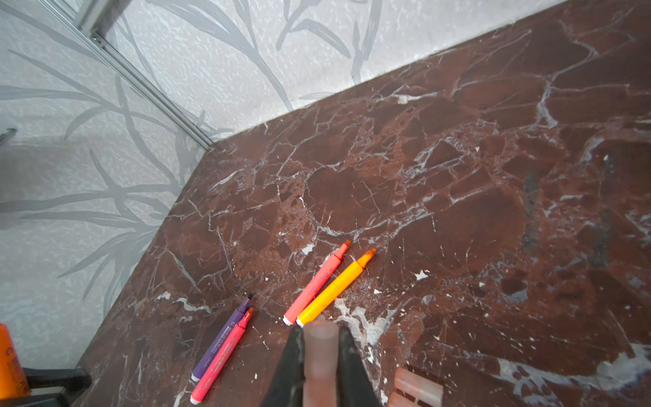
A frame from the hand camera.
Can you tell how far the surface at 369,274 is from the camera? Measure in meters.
~0.271 meters

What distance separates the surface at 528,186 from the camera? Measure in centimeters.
~23.3 centimeters

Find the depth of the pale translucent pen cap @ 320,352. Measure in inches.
~3.1 inches

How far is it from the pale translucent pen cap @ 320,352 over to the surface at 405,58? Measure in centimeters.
~54.9 centimeters

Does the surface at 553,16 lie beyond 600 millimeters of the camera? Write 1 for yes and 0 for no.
0

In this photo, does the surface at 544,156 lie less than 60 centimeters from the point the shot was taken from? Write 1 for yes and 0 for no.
1

